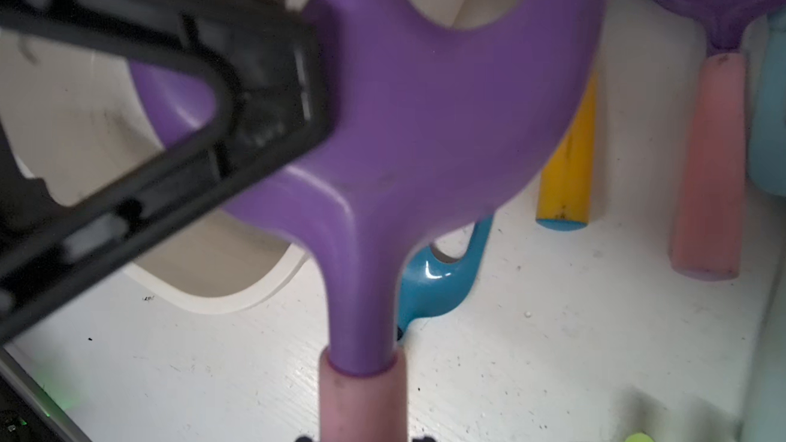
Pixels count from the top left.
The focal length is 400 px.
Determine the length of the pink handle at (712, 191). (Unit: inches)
4.1 inches
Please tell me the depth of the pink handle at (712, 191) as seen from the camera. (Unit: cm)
19.0 centimetres
